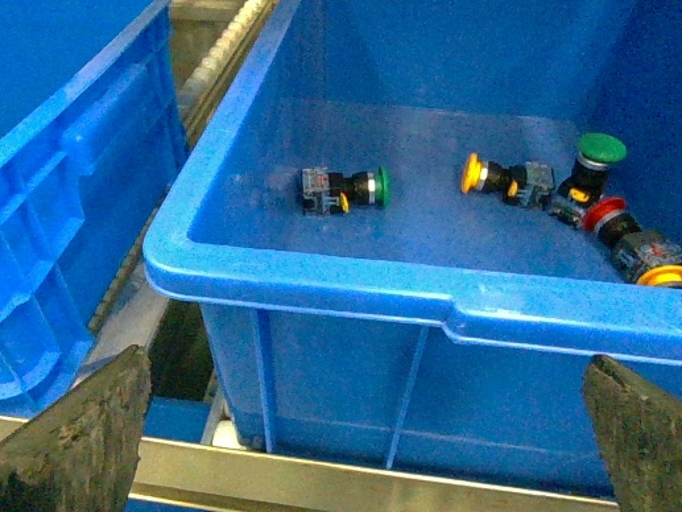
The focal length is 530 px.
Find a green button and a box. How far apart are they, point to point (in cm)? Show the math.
Green button: pixel (598, 147), depth ≈ 46.4 cm
Box: pixel (420, 334), depth ≈ 21.0 cm
Offset in the image plane ≈ 24.5 cm
Depth offset = 46.4 - 21.0 = 25.4 cm
Straight-line distance = √(offset in the image plane² + depth offset²) = √(24.5² + 25.4²) = 35.3 cm
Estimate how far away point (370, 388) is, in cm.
25.5
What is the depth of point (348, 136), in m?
0.611
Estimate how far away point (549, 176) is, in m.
0.494
